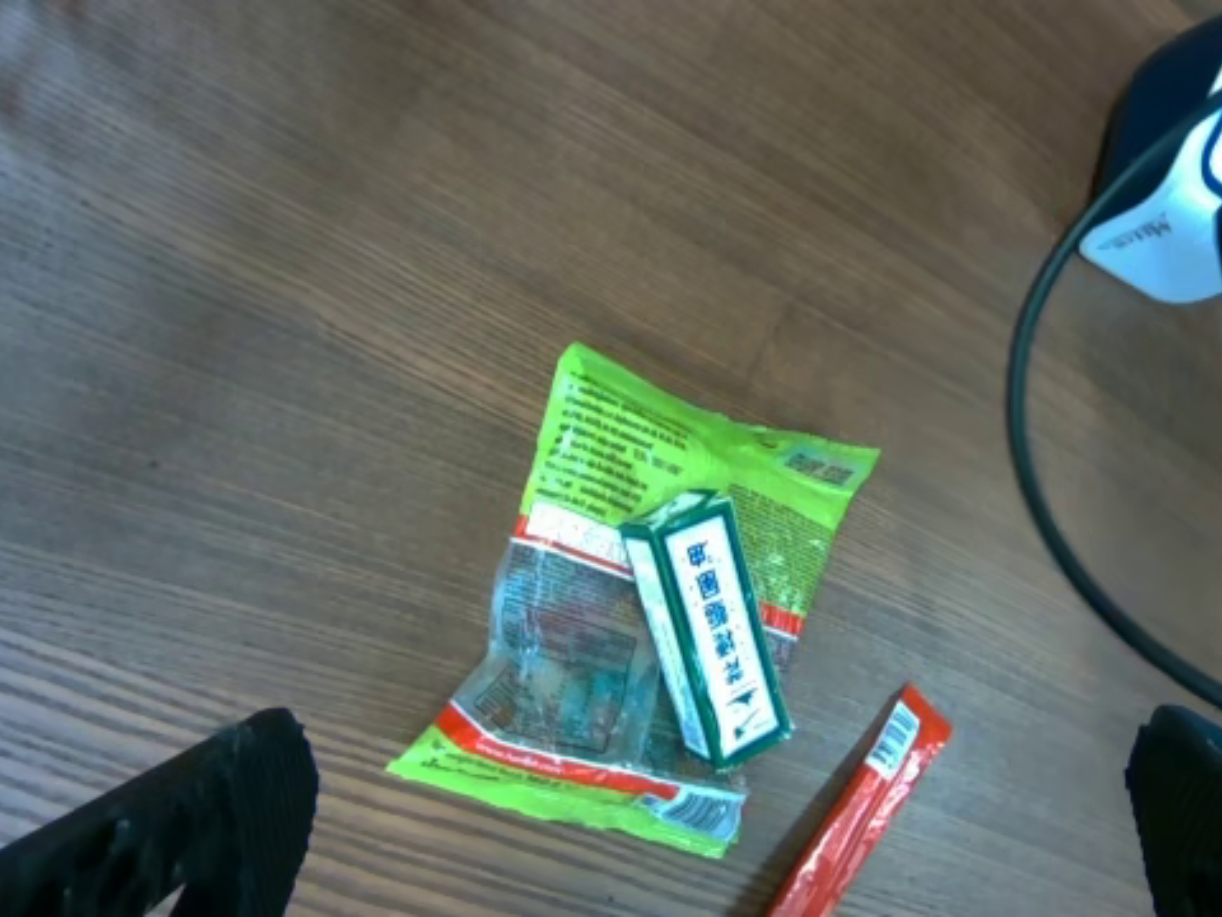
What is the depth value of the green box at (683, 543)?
28.4 centimeters.
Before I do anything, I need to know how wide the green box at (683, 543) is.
3.8 centimeters.
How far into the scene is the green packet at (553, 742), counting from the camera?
28.2 centimeters.
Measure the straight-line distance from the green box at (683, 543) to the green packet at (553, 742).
8.1 centimeters.
